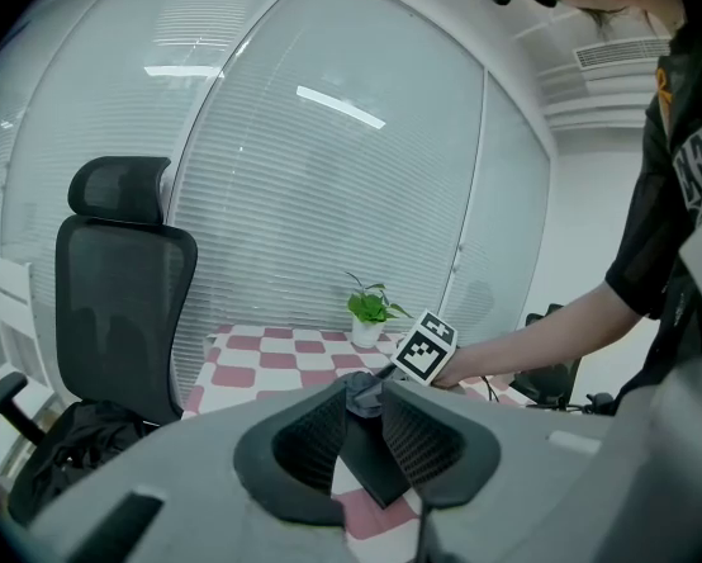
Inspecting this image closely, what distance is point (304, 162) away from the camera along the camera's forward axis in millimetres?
539

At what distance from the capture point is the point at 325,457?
0.078 meters

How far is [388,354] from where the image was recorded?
22.34 inches

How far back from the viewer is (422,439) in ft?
0.198

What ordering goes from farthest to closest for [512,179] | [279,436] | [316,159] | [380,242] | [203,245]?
1. [512,179]
2. [380,242]
3. [316,159]
4. [203,245]
5. [279,436]

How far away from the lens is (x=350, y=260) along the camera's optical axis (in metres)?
0.660

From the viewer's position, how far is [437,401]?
2.65 inches

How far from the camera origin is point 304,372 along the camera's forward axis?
40.3cm

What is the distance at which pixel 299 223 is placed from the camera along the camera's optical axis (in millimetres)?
580

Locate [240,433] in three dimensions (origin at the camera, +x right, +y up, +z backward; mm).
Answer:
(-41, -53, -52)

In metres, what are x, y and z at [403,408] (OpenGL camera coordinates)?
(0.024, -0.060, -0.078)

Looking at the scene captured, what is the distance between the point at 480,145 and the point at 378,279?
0.875 m

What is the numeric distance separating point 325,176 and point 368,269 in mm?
345

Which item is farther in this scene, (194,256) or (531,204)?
(531,204)

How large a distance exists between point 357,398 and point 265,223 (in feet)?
1.720

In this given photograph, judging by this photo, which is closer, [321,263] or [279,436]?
[279,436]

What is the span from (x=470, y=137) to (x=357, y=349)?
108.6 cm

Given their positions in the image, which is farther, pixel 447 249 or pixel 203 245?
pixel 447 249

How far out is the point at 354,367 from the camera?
0.466 metres

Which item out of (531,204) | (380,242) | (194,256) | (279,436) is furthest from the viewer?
(531,204)

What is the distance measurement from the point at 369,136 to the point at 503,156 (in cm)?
89.4

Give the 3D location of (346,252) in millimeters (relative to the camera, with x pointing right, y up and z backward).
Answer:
(-16, 97, -649)

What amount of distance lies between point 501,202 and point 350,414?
1.249 meters
